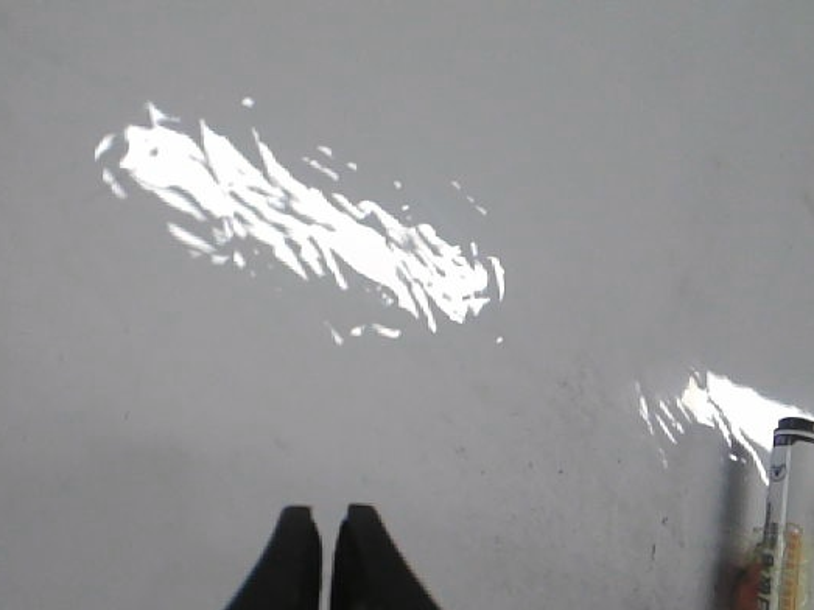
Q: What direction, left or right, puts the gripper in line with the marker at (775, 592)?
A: right
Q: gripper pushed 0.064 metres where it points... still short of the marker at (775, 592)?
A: yes
